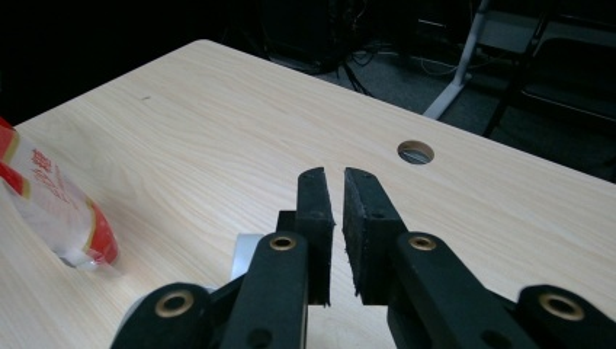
Does the spot at (314, 159) or the spot at (105, 122) sit farther from the camera?
The spot at (105, 122).

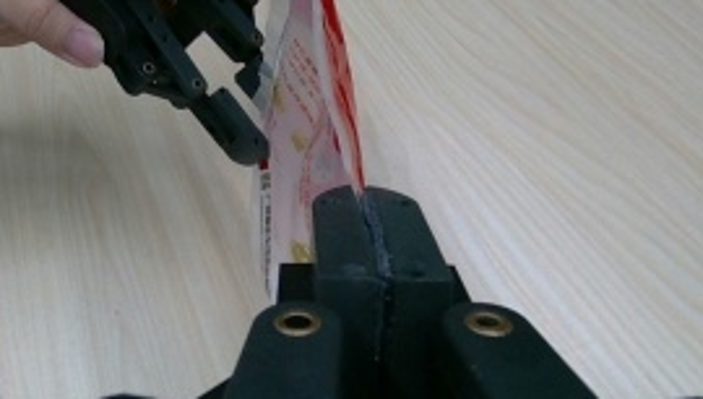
Does the spot at (649, 142) or the spot at (259, 288) sit farther from the camera?
The spot at (649, 142).

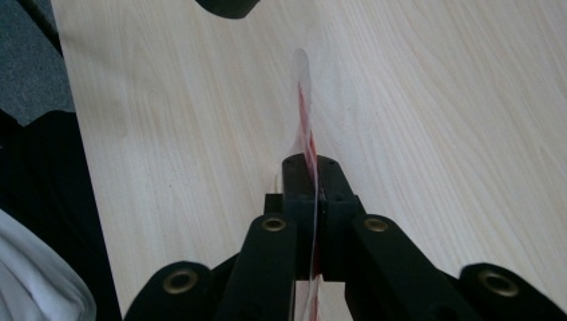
Does the spot at (142, 203) or the spot at (432, 31) sit farther from the camera?
The spot at (432, 31).

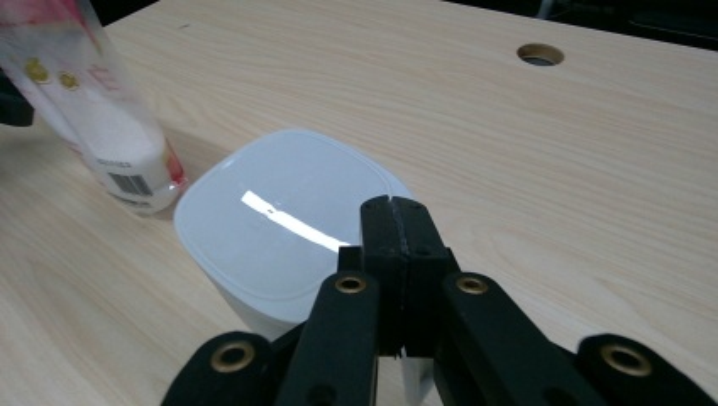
Does the spot at (481, 373) or the spot at (630, 21) sit farther from the camera?
The spot at (630, 21).

